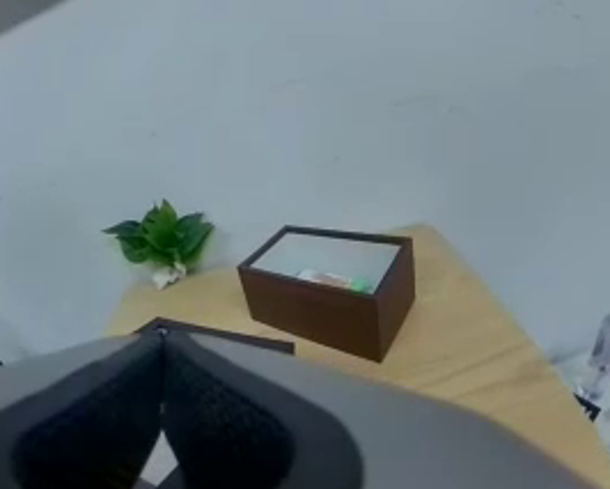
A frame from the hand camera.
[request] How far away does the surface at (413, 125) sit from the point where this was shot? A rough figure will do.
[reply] About 61 cm.
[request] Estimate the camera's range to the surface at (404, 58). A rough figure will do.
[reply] About 56 cm.
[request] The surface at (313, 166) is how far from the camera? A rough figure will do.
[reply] About 63 cm.
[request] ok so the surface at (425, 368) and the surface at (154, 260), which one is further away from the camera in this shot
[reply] The surface at (154, 260).
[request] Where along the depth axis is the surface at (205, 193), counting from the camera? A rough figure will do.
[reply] About 63 cm.
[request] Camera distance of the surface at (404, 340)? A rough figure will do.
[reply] About 48 cm.
